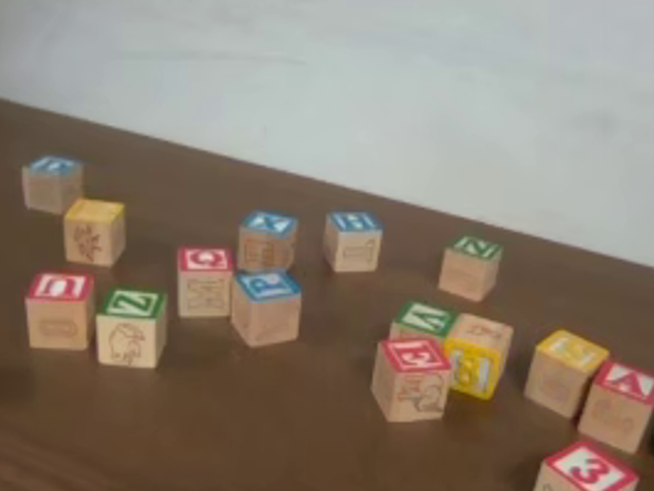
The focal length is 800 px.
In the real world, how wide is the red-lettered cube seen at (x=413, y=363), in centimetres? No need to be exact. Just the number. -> 4
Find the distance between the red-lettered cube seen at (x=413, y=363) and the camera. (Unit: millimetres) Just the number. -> 395
